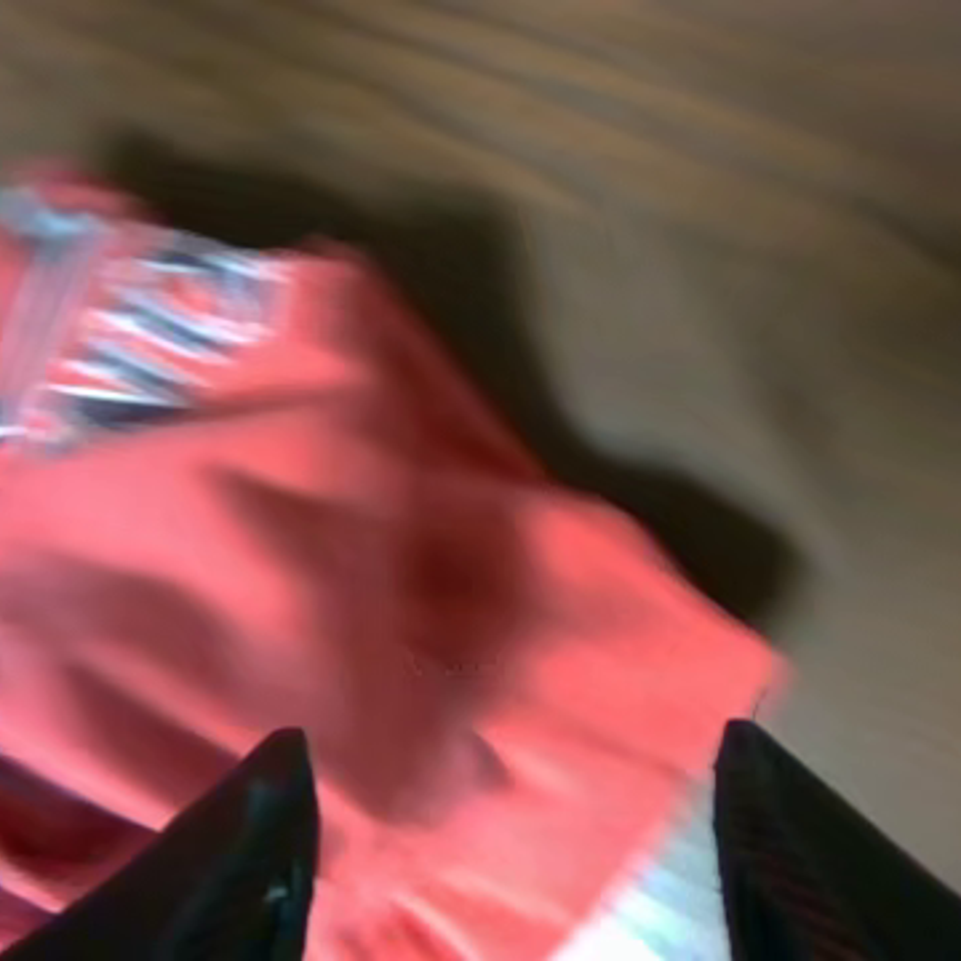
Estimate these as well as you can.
To grasp the red cloth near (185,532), the jaws have to slide left.
Seen from the camera, the red cloth lies at a depth of 17.7 centimeters.
